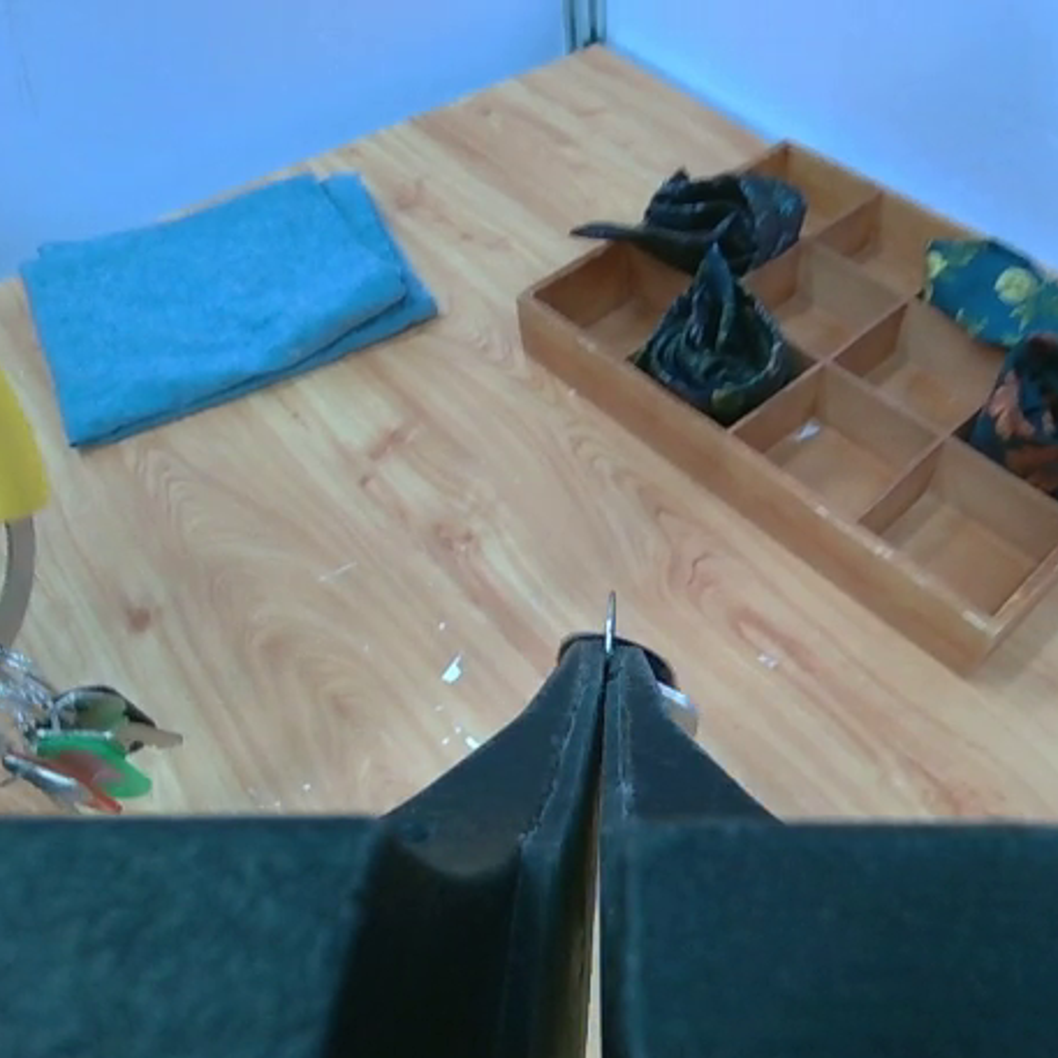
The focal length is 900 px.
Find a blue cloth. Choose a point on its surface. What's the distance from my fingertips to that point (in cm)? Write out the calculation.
Where the fingertips would meet: pixel (606, 668), depth ≈ 14.9 cm
Blue cloth: pixel (172, 318), depth ≈ 59.6 cm
Forward = object depth - fingertip depth = 59.6 - 14.9 = 44.7 cm
Right of the fingertips ≈ -30.9 cm
Down from the fingertips ≈ -17.4 cm
Distance = √(forward² + right² + down²) = √(44.7² + (-30.9)² + (-17.4)²) = 57.1 cm
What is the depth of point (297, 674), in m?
0.456
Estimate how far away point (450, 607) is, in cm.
48.1
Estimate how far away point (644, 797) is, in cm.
8.4
